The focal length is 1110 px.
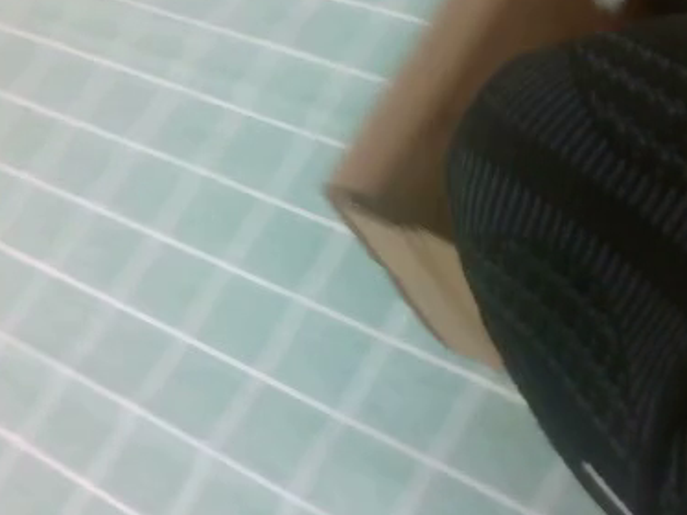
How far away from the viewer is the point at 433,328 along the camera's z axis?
1.519ft

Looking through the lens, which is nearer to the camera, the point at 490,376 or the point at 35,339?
the point at 490,376

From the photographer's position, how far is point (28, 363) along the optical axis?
1.969 ft

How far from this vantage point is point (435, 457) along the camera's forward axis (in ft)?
1.563

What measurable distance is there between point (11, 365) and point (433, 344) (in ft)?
0.781

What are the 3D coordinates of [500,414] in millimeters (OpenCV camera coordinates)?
(67, 67, 472)

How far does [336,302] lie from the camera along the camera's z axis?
1.761ft

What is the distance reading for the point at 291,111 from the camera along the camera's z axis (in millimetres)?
608

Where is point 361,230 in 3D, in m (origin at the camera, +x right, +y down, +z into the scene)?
(0.006, -0.009, 0.387)

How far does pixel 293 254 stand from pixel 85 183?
0.154 m

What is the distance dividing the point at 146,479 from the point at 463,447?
6.19 inches

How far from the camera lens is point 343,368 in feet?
1.696

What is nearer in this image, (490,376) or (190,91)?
(490,376)

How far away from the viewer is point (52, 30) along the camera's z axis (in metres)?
0.725

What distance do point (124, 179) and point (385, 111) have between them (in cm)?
28.4

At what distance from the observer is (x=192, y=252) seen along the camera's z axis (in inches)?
23.18

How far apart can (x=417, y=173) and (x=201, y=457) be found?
8.06 inches

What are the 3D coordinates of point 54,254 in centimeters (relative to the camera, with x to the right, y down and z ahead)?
(-15.9, -0.1, 63.1)

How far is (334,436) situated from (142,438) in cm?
10.3

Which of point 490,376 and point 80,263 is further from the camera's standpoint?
point 80,263

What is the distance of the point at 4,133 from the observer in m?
0.697
